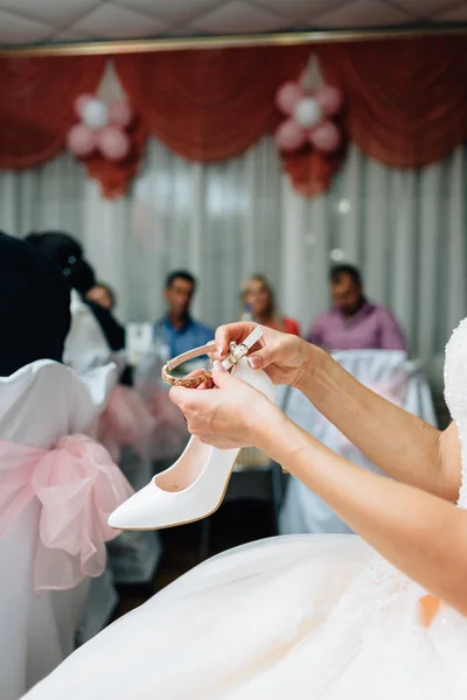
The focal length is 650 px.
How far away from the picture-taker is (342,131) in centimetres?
448

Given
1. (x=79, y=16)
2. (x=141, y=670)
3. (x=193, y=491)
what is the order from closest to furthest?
(x=141, y=670), (x=193, y=491), (x=79, y=16)

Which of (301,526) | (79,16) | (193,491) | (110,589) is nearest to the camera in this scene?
(193,491)

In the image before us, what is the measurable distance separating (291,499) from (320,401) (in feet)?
4.84

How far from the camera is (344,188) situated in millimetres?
4617

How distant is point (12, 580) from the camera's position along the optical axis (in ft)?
3.70

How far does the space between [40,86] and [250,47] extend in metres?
1.52

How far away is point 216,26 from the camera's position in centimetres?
427

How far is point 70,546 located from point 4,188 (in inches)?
170

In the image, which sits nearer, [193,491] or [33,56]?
[193,491]

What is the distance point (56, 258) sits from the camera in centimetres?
233

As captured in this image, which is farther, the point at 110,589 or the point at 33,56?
the point at 33,56

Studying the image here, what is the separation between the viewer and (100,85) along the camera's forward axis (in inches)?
185

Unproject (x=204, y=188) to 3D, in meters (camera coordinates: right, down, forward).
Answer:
(-0.21, -1.19, 4.75)

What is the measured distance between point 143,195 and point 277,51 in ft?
4.50

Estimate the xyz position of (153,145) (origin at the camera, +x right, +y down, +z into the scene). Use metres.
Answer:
(-0.58, -1.50, 4.74)

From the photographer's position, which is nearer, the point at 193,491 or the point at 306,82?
the point at 193,491

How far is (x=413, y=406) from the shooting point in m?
2.39

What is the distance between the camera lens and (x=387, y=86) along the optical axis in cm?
436

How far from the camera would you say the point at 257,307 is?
3.97m

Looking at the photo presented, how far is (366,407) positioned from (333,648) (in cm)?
39

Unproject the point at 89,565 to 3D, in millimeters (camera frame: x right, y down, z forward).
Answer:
(-265, 395, 1190)

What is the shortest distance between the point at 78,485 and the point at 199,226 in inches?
149
